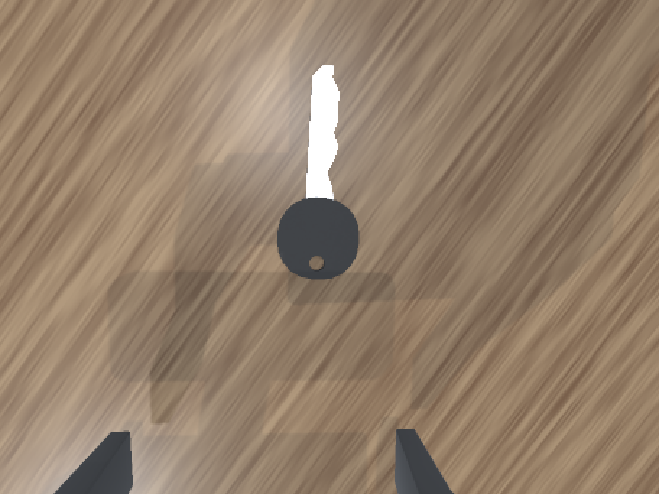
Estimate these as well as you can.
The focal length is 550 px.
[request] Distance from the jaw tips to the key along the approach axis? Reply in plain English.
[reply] Looking down the gripper's axis, the fingertips are behind the key by 18 millimetres.
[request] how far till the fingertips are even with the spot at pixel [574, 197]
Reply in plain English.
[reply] In the gripper's forward direction, the gap from the tips to the spot at pixel [574, 197] measures 25 millimetres.
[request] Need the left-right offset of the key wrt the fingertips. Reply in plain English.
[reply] Measured sideways from the fingers, the position of the key is 14 millimetres right.
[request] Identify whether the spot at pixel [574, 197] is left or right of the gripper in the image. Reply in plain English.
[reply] To line up with the spot at pixel [574, 197], the gripper must shift right.
